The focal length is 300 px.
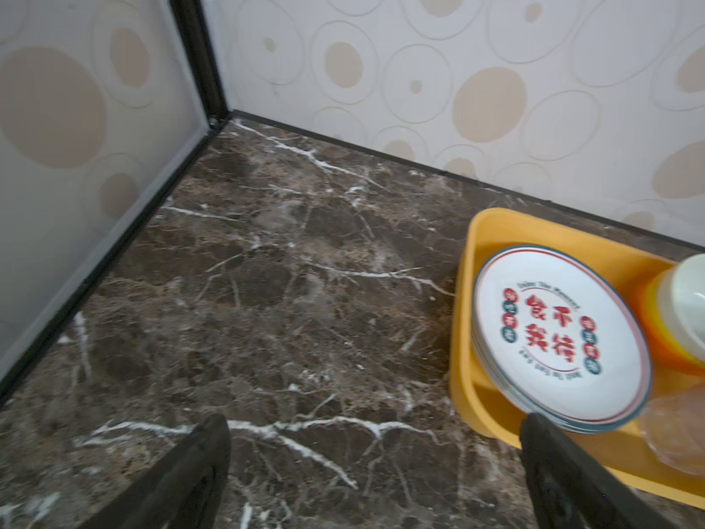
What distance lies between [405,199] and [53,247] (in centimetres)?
42.3

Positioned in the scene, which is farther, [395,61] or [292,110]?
[292,110]

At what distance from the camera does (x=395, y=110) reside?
46.9cm

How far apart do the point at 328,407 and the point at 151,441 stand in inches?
5.96

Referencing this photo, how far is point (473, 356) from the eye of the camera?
0.33 m

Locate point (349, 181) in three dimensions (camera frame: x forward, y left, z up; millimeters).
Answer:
(452, 3, 118)

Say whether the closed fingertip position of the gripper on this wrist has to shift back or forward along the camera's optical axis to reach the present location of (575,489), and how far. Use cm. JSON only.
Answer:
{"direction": "back", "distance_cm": 2.7}

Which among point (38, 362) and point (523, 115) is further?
point (523, 115)

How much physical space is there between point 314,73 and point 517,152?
1.133ft

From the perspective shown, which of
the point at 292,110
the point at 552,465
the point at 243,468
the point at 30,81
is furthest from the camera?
the point at 292,110

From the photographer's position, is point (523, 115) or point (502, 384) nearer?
point (502, 384)

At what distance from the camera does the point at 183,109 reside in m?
0.48

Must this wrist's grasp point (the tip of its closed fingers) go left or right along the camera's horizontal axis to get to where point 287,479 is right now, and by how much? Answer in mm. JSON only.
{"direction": "left", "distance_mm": 62}

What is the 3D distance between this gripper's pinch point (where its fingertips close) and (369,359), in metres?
0.23

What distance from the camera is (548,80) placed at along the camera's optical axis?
1.264 feet

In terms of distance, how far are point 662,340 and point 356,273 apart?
0.35m

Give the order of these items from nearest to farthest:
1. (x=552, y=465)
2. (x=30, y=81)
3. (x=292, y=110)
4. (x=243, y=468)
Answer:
(x=552, y=465)
(x=243, y=468)
(x=30, y=81)
(x=292, y=110)

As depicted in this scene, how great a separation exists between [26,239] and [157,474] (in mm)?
380

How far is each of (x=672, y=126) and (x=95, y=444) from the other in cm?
75.0

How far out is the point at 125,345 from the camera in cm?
30.7

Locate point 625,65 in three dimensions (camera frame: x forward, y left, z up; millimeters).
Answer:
(352, -348, 238)

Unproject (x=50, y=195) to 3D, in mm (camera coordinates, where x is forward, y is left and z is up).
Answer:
(333, 312, 67)

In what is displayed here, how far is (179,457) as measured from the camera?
0.256 ft

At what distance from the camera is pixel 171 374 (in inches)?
11.67

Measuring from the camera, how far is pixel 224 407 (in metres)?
0.29

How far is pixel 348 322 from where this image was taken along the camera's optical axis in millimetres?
338

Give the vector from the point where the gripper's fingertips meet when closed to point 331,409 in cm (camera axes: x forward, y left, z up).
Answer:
(19.7, 2.6, -8.1)
